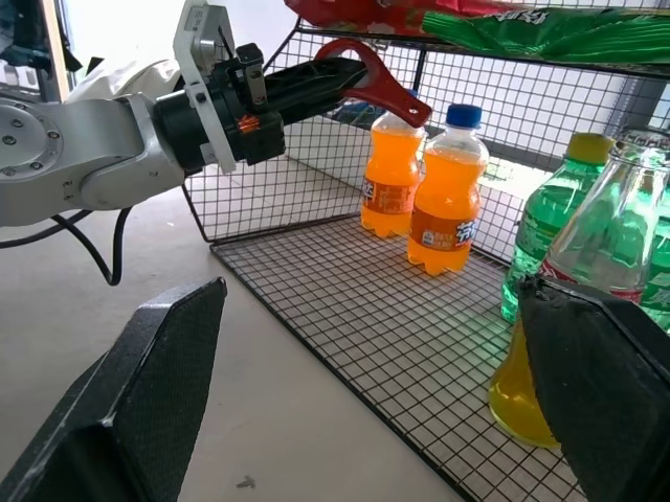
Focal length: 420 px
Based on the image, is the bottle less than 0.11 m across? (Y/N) Y
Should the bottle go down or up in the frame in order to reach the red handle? up
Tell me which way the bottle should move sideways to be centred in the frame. left
